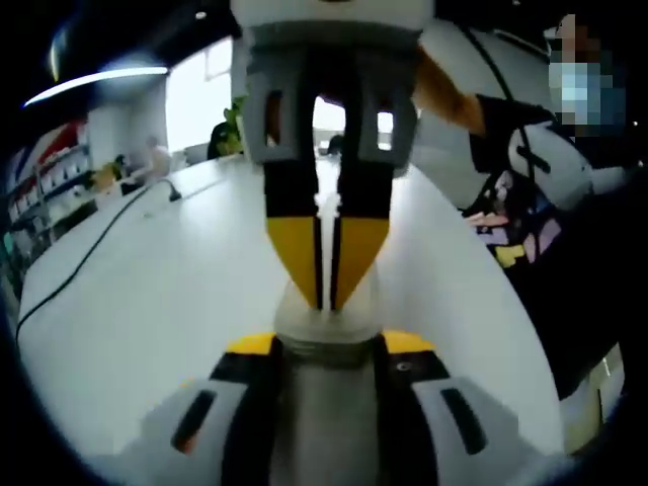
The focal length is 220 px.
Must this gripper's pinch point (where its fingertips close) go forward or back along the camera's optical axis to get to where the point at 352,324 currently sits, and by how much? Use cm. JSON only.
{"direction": "back", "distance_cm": 2.6}

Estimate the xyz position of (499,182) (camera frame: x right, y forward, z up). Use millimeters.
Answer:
(274, 256, 92)

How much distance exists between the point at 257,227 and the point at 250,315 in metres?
0.148

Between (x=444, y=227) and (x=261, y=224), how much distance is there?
252mm

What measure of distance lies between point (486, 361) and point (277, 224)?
5.96 inches

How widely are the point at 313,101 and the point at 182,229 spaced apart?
11.25 inches

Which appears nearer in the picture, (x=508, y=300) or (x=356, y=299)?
(x=356, y=299)

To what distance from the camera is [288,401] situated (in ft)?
0.272

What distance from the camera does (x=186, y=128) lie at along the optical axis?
8.307 ft

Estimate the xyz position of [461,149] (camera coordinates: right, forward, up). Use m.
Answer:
(1.388, 1.810, 0.961)

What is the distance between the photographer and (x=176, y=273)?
171 millimetres

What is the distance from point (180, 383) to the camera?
0.260 ft

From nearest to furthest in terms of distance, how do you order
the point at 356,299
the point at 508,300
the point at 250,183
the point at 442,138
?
1. the point at 356,299
2. the point at 508,300
3. the point at 250,183
4. the point at 442,138

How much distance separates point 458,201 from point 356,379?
2.496 meters

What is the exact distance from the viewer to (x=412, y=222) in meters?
0.277

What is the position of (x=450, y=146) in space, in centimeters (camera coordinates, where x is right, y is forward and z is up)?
(125.6, 183.5, 98.3)

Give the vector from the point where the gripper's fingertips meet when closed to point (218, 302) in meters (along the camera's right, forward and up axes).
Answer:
(-0.087, 0.020, 0.000)

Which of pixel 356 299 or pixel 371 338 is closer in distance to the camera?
pixel 371 338

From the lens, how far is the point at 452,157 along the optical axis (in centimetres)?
188.1

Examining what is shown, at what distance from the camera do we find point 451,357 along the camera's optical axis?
0.102m

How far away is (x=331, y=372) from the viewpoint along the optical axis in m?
0.101

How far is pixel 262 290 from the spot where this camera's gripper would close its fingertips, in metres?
0.065

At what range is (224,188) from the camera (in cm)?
45.3

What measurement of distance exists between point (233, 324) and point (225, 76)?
133.83 inches

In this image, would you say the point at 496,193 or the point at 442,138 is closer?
the point at 496,193

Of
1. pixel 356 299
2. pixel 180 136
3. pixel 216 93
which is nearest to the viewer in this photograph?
pixel 356 299

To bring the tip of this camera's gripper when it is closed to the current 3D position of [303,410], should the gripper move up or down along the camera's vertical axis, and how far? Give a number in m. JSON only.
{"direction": "down", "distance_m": 0.035}
